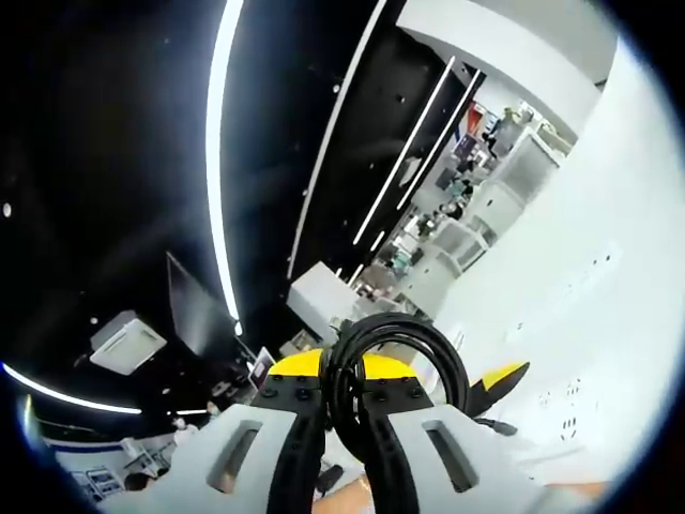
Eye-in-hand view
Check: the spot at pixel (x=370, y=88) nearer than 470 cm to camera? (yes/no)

yes

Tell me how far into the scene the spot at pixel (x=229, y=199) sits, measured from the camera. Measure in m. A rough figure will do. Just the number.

2.28

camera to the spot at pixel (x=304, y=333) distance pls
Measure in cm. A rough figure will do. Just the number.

539

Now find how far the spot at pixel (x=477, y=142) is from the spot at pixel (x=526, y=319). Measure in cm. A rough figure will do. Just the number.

472

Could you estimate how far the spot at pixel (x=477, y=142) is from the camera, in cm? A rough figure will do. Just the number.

358

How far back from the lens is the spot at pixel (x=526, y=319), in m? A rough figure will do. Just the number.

0.33

